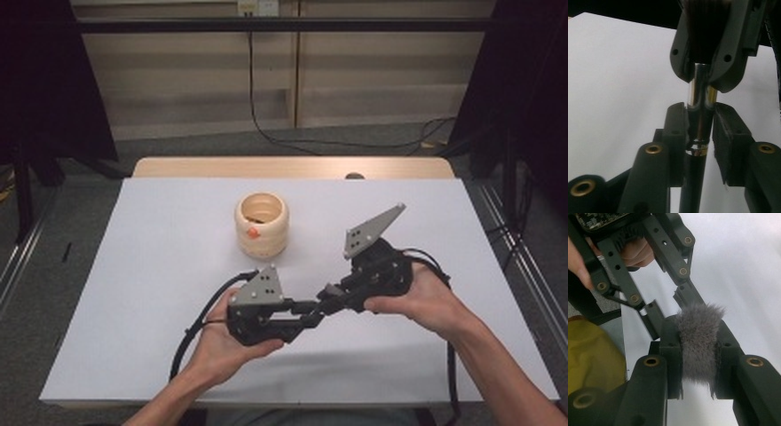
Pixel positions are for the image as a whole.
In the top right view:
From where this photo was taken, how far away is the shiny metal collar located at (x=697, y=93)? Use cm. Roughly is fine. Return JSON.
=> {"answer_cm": 9}
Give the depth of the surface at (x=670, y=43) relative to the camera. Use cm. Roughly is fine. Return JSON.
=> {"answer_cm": 42}
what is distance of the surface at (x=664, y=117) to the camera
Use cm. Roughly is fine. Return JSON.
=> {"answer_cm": 26}
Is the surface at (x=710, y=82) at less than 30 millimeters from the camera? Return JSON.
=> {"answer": false}
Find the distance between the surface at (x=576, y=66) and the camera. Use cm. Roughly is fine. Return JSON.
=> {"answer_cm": 33}
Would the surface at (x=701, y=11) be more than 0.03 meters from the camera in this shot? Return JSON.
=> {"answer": true}
